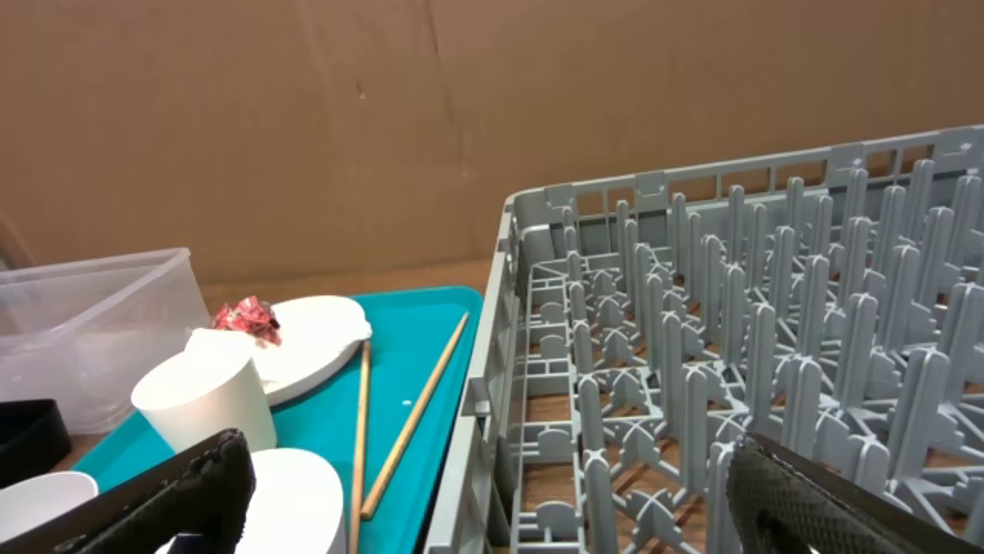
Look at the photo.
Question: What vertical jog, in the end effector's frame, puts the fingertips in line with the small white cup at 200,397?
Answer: 5.1 inches down

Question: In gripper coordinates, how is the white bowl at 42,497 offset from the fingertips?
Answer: 11.7 inches left, then 7.9 inches down, then 6.4 inches forward

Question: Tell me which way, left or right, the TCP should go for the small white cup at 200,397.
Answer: left

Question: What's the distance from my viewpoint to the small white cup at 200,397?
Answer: 12.3 inches

